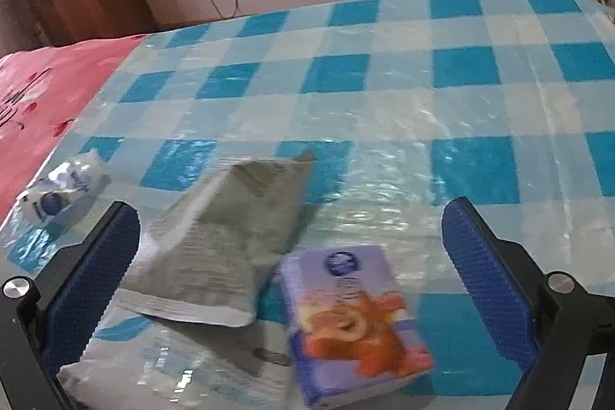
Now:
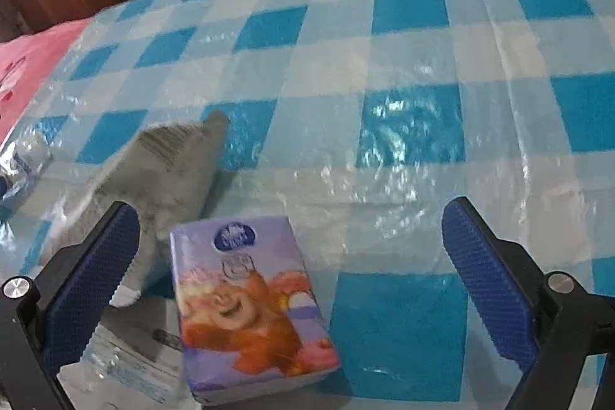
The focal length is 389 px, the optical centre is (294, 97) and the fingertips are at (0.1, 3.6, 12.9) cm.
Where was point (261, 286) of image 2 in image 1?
[370, 304]
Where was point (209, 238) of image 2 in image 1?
[321, 265]
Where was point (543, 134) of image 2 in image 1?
[581, 180]
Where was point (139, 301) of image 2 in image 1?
[253, 322]
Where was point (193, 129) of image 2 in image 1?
[288, 167]
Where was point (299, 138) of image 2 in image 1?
[376, 177]
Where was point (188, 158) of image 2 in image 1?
[280, 192]
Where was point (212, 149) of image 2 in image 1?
[303, 186]
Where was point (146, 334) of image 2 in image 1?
[248, 352]
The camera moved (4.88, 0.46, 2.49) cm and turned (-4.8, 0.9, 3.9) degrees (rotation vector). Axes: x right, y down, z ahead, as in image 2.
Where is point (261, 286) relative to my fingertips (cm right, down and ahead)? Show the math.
Same point in image 1: (370, 304)
Lens distortion: too large to triangulate
Depth ≈ 13.3 cm
Right of the camera ≈ -1.3 cm
Down from the camera ≈ 7.1 cm
From the fingertips = (right, down, depth) - fingertips = (-1.3, 7.1, 13.3) - (0.1, 3.6, 12.9) = (-1.4, 3.5, 0.4) cm
Would the fingertips close on that exact spot? no
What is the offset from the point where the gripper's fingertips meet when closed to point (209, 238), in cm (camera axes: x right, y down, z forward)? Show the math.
Same point in image 1: (321, 265)
Lens distortion: too large to triangulate
Depth ≈ 14.9 cm
Right of the camera ≈ -3.5 cm
Down from the camera ≈ 5.8 cm
From the fingertips = (right, down, depth) - fingertips = (-3.5, 5.8, 14.9) - (0.1, 3.6, 12.9) = (-3.6, 2.2, 2.0) cm
Would the fingertips close on that exact spot? no
